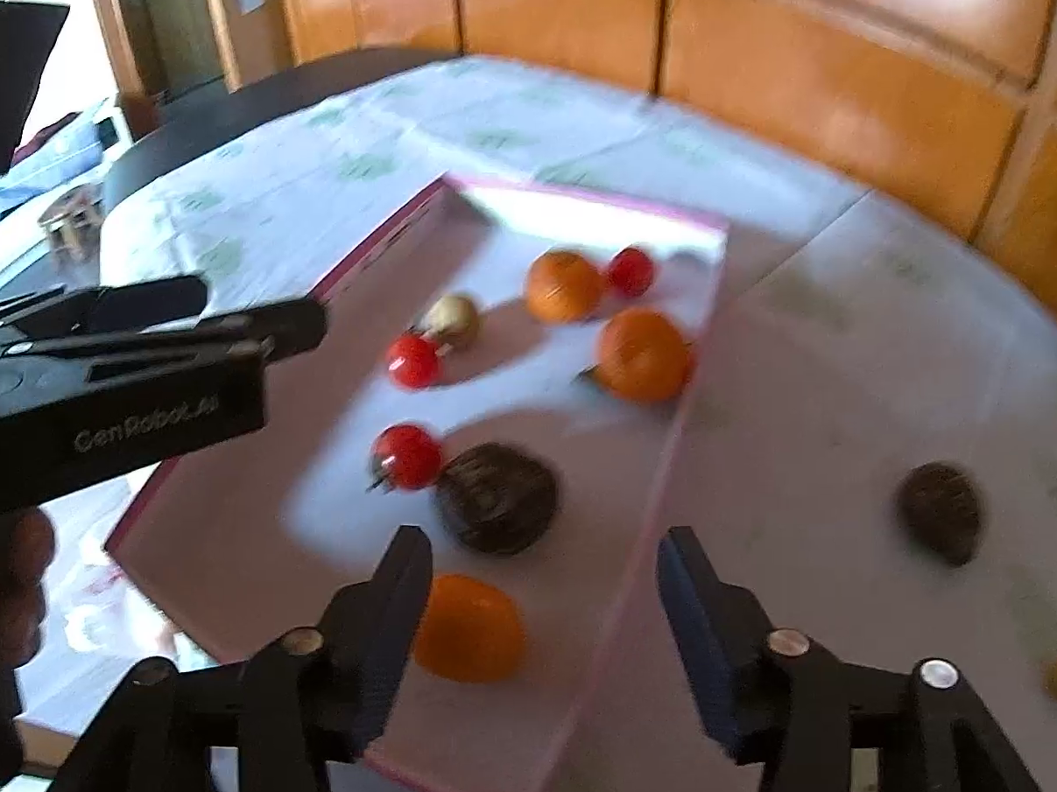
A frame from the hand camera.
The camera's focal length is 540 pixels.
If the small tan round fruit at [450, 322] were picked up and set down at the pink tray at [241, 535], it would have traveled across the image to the left.
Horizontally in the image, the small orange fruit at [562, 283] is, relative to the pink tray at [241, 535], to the right.
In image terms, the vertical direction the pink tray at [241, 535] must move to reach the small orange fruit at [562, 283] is up.
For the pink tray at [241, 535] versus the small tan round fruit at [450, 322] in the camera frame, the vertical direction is down.
